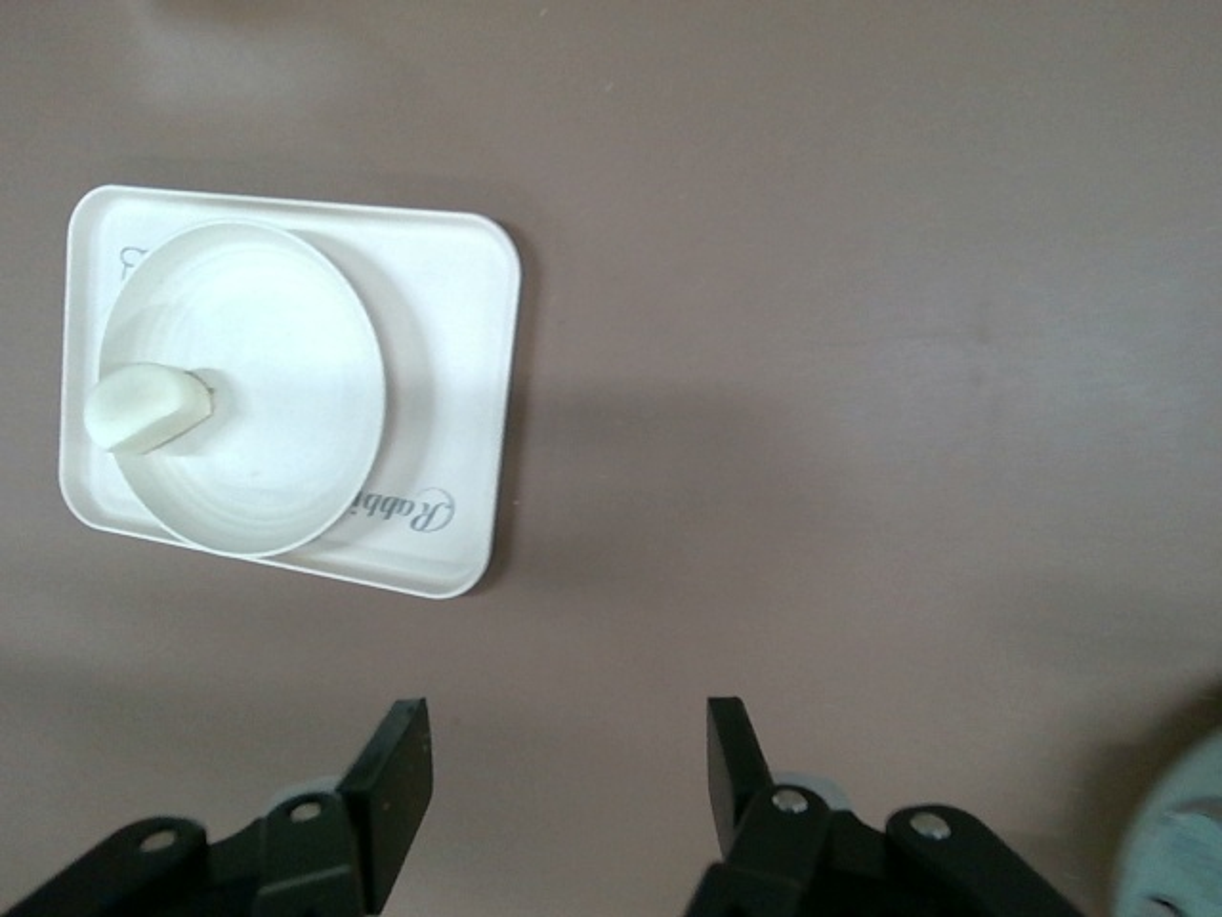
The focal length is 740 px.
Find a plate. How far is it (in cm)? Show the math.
Location: (235, 304)
Edges: (214, 222), (275, 552)
Apparent size = sqrt((275 - 214)^2 + (552 - 222)^2) = 336 px
Actual size ≈ 20.1 cm
Distance from the camera = focal length * actual size / apparent size = 740 * 20.1 / 336 = 44.3 cm
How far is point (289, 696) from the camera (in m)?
0.473
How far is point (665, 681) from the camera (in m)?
0.415
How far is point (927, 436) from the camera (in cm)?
37.3
